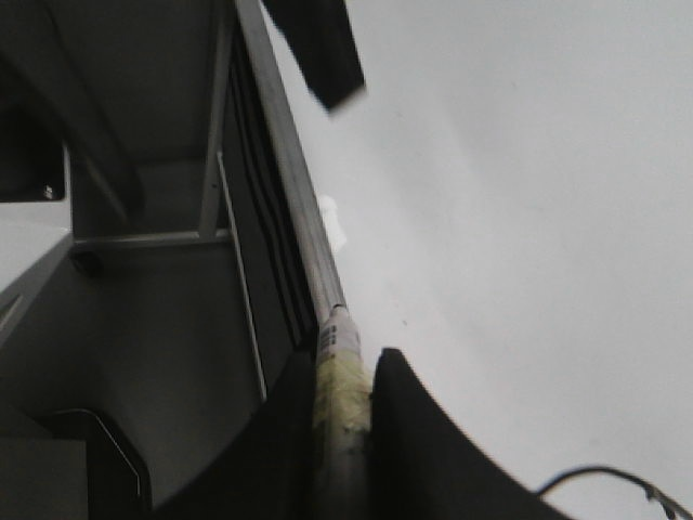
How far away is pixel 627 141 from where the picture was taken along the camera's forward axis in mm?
303

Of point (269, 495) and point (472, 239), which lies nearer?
point (269, 495)

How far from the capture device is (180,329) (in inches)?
43.76

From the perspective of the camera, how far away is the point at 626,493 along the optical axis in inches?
9.87

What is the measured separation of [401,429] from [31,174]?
1.333 feet

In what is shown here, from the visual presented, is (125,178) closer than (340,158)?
Yes

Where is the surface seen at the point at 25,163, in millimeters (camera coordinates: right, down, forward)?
(-232, -61, 382)

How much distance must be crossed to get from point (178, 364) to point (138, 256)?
264mm

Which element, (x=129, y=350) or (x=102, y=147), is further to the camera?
(x=129, y=350)

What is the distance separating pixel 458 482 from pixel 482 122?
0.299 m

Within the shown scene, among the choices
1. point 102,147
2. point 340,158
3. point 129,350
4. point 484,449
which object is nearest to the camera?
point 102,147

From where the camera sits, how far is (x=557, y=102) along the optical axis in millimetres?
325

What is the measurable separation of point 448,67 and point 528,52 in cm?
5.1

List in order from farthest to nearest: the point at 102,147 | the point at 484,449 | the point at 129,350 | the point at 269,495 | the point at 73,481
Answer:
1. the point at 129,350
2. the point at 73,481
3. the point at 484,449
4. the point at 102,147
5. the point at 269,495

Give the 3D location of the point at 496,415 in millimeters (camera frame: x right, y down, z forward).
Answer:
(76, 87, 279)

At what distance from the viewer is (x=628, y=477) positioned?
9.94 inches

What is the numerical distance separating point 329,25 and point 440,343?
200 millimetres

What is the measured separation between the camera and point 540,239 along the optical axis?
30.0 cm

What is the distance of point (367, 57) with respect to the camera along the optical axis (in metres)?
0.376

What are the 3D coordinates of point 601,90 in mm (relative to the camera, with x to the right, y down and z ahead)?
(149, -94, 318)

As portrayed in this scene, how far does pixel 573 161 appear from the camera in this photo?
1.014ft

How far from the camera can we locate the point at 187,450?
39.58 inches

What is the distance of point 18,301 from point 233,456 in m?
0.430
